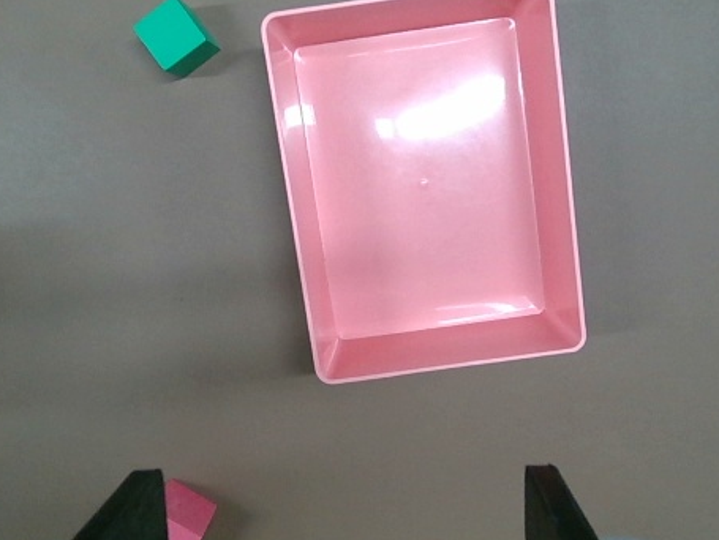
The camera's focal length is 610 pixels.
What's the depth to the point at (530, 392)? About 25.2 in.
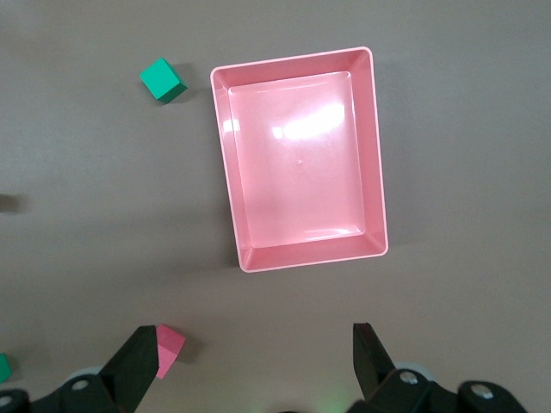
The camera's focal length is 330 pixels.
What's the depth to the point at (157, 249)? About 25.1 in.
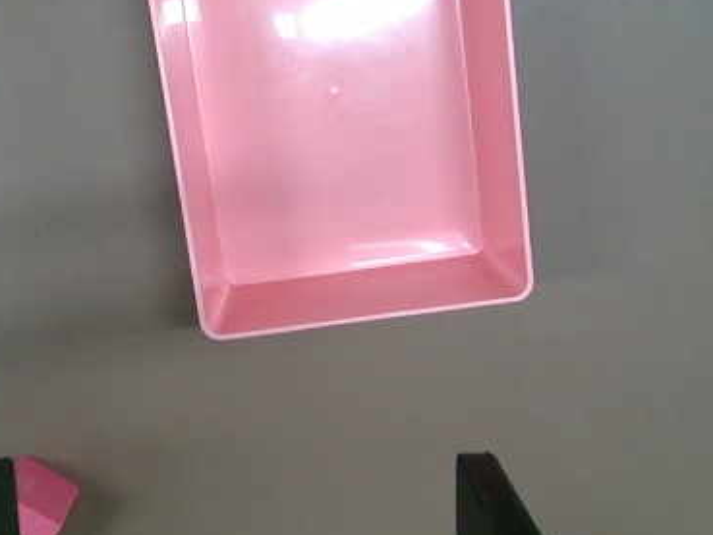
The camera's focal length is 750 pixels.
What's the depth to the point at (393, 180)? About 24.3 in.
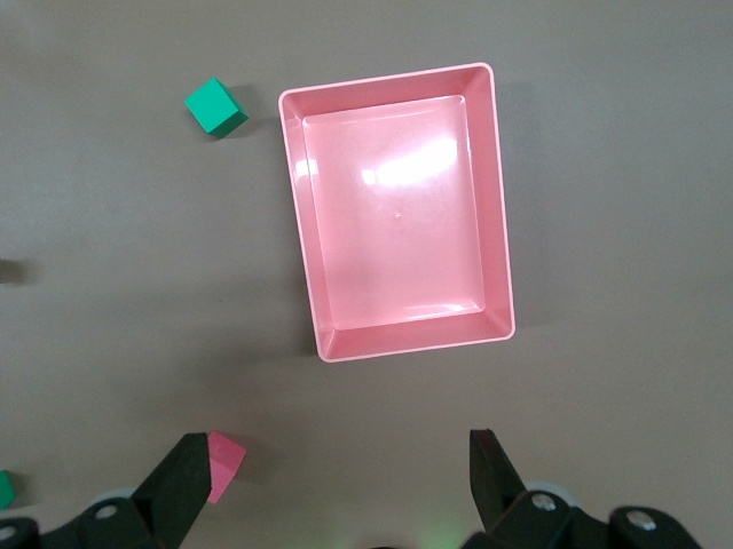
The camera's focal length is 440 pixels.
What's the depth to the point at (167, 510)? About 4.7 in.
